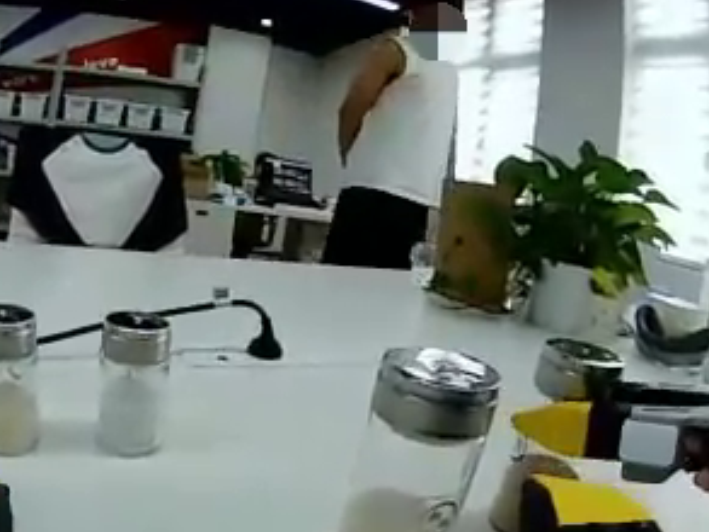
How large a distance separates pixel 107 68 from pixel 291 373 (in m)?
4.843

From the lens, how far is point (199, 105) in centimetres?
474.4

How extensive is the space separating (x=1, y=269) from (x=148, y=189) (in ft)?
1.948

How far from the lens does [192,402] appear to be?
383 millimetres

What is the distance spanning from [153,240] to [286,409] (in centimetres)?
89.6

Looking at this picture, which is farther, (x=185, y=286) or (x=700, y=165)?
(x=700, y=165)

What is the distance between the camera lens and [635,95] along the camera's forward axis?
2.346 metres

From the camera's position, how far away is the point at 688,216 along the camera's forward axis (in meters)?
2.079

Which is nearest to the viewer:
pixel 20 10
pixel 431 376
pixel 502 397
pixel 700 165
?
pixel 431 376

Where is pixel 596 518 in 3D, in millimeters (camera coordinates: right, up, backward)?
(51, -50, -86)

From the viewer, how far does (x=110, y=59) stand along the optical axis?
4.406 m

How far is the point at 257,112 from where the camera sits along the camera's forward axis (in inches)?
201.11

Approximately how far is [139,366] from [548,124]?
3022 millimetres

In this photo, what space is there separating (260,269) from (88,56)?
4.583m

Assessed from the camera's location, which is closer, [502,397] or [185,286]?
[502,397]

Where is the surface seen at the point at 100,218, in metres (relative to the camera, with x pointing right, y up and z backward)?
(-0.594, 0.113, -1.089)

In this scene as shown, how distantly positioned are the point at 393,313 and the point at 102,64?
15.847 feet

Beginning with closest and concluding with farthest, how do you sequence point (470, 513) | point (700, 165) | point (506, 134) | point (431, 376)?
1. point (431, 376)
2. point (470, 513)
3. point (700, 165)
4. point (506, 134)

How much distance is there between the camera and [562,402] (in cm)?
25.3

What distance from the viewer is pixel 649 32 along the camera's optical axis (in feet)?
7.268

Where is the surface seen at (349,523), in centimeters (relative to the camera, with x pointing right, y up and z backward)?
(0.1, -11.6, -21.0)

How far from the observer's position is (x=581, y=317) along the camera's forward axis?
0.881 m

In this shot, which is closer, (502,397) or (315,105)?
(502,397)
